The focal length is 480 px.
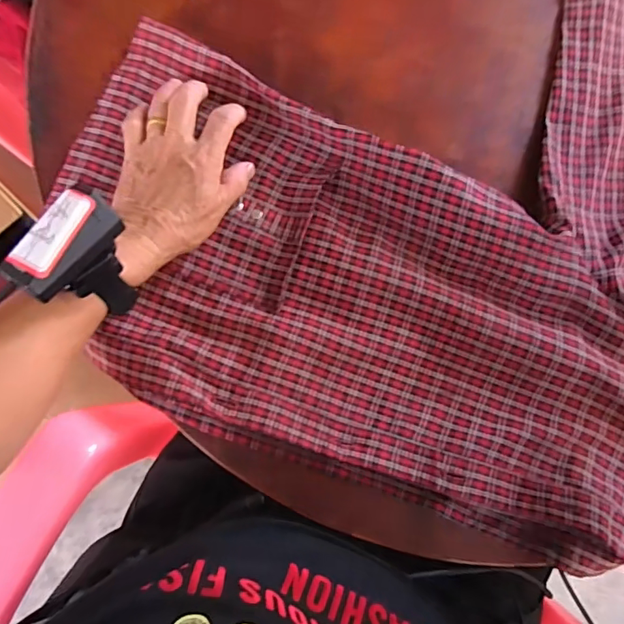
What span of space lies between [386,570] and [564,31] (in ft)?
1.64

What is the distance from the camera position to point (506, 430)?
381mm

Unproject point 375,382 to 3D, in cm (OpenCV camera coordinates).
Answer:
(5.3, 5.9, 39.0)

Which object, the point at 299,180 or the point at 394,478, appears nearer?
the point at 394,478

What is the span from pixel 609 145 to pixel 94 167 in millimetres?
443

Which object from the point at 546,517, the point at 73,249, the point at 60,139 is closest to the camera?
the point at 73,249

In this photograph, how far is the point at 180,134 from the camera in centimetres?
37.9

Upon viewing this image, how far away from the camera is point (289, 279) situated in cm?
39.3

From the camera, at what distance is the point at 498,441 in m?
0.38

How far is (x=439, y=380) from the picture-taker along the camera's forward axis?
0.39 meters

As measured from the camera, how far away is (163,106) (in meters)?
0.39

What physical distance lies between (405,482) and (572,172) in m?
0.30

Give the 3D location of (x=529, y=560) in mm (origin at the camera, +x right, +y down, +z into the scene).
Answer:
(172, 196, 359)

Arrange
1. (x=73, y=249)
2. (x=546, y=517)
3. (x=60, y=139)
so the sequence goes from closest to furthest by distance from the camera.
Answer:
(x=73, y=249) < (x=546, y=517) < (x=60, y=139)

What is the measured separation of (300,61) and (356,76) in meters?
0.05

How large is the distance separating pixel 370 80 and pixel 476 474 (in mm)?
348

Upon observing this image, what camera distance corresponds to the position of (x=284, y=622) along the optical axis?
22.9 cm

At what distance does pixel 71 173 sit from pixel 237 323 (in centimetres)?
17.8

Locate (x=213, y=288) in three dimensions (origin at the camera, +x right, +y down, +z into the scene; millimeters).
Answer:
(-78, -16, 395)

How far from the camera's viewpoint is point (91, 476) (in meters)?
0.36

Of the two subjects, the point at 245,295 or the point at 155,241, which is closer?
the point at 155,241

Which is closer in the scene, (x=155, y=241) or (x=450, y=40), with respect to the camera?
(x=155, y=241)

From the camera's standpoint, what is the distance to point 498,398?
1.290 feet
